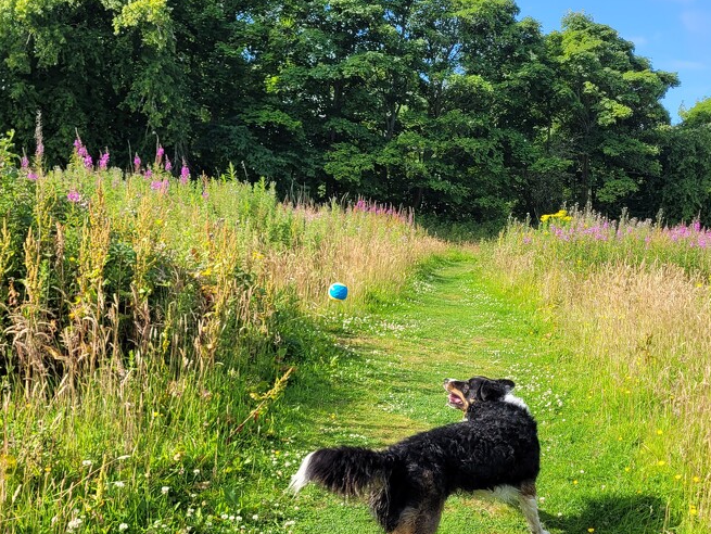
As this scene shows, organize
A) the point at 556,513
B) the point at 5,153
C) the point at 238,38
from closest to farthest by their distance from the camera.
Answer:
the point at 556,513 < the point at 5,153 < the point at 238,38

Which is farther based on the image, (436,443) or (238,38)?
(238,38)

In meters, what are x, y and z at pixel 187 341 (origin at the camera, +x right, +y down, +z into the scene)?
(-1.45, 0.67, 5.21)

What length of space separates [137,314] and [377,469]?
2574 mm

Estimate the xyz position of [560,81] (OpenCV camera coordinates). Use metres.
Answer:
(11.67, -10.44, 31.72)

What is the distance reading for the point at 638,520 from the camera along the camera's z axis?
347 cm

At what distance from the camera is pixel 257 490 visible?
4043 mm

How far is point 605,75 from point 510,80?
5.59m

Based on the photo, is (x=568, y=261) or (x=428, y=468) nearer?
(x=428, y=468)

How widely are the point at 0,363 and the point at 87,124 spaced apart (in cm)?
2317

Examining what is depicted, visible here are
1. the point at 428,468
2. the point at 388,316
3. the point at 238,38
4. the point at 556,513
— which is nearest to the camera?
the point at 428,468

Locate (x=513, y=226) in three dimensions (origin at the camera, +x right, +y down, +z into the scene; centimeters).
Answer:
(476, -121, 1666)

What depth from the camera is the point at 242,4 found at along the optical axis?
3013 centimetres

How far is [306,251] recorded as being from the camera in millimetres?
10281

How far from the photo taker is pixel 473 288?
1422 centimetres

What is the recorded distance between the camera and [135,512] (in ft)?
11.0

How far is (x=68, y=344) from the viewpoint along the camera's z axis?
3.87 meters

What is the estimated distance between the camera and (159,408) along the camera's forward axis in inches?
169

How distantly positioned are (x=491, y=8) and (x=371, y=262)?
24105 millimetres

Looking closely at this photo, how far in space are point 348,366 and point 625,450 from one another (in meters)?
3.37

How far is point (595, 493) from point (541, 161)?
29502 millimetres

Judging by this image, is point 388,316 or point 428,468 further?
point 388,316

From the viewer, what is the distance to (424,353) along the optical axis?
7766 millimetres
